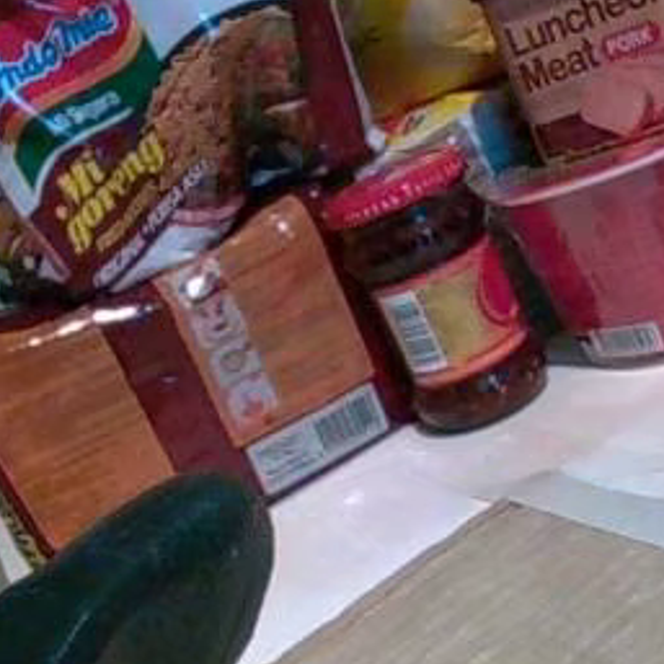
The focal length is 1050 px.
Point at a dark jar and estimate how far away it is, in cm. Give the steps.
Location: (406, 223)
Opposite edges: (385, 172), (492, 421)
Size in pixels = sqrt((492 - 385)**2 + (421 - 172)**2) = 271 px
True size ~ 10.6 cm
Depth = focal length * true size / size in pixels = 1050 * 10.6 / 271 = 41.1 cm
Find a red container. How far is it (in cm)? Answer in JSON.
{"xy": [654, 241], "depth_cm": 38.5}
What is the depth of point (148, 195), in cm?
39.9
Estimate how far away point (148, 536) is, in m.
0.084
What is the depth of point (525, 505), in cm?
35.5
